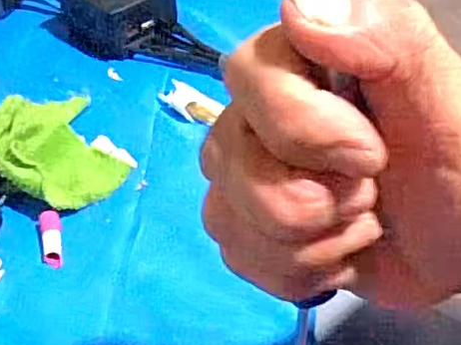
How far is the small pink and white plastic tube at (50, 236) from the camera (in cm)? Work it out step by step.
Endpoints: (50, 209), (52, 268)
True size ≈ 3.5 cm
Size in pixels = √((52 − 50)² + (268 − 209)²) = 59 px
Focal length ≈ 610 px
Depth = focal length × true size ÷ size in pixels = 610 × 3.5 ÷ 59 = 36.2 cm
